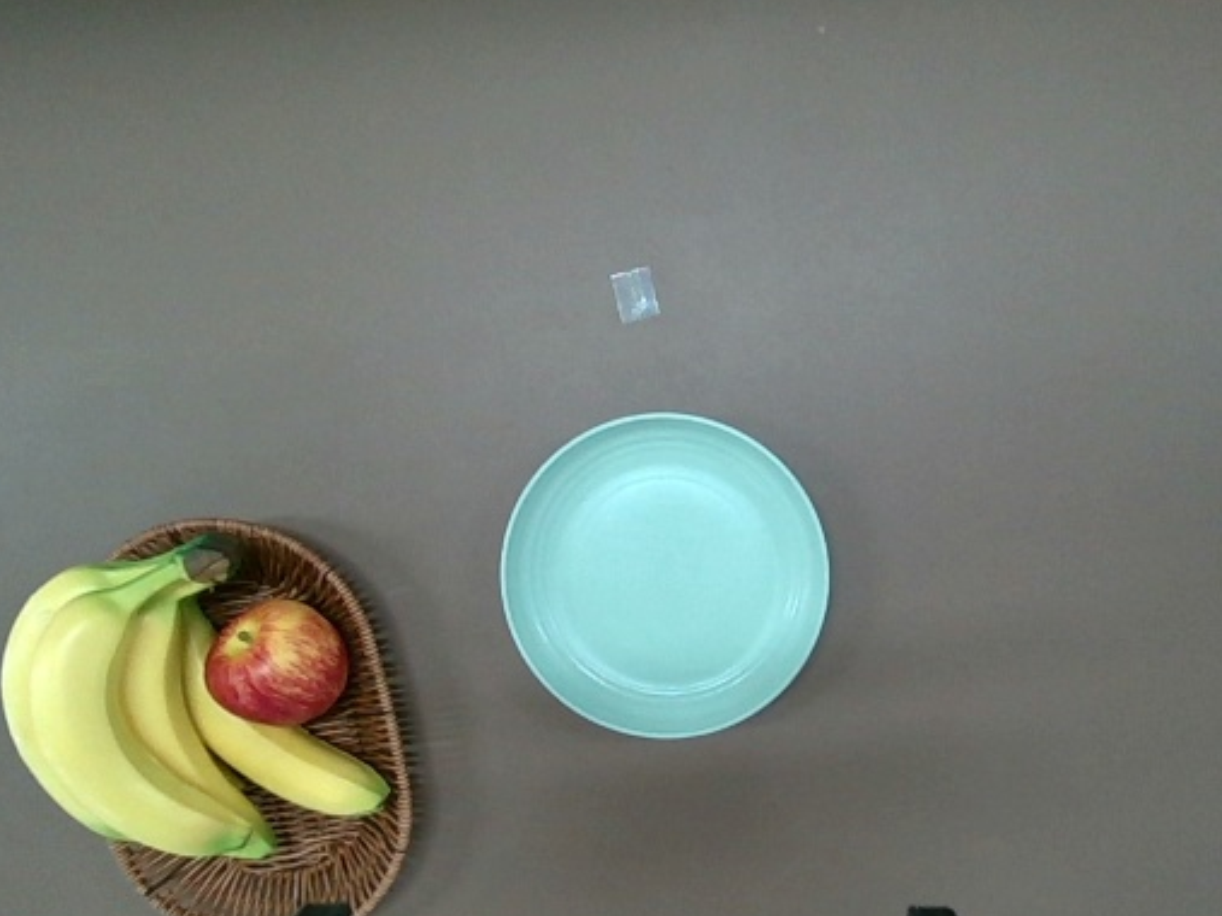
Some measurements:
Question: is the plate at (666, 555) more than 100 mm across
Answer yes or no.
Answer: Yes

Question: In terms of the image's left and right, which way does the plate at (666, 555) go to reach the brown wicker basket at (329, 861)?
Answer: left

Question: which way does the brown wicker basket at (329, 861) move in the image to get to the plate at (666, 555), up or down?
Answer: up

